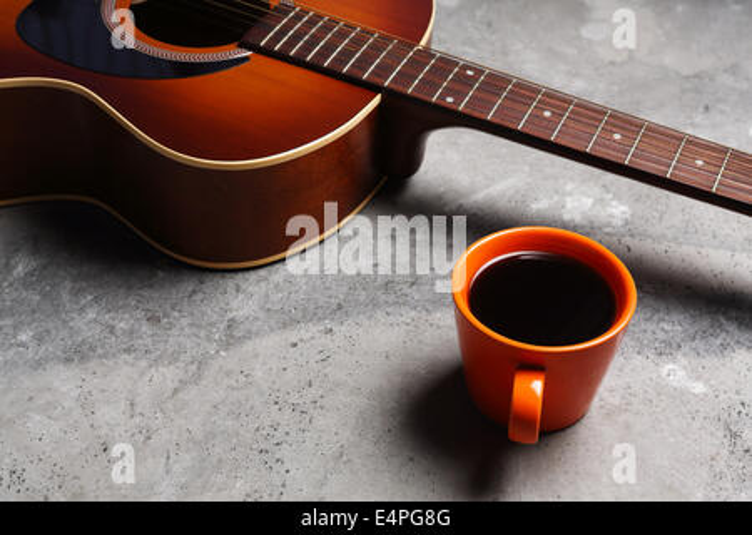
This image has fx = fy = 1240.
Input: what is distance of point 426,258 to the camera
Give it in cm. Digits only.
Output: 75.2
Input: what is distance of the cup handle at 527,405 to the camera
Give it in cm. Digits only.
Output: 57.6
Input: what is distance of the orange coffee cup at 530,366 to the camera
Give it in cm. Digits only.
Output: 58.6
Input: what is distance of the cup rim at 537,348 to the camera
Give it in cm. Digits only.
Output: 57.6
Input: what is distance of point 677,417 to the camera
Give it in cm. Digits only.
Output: 66.4
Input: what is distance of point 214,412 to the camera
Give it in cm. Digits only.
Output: 67.3
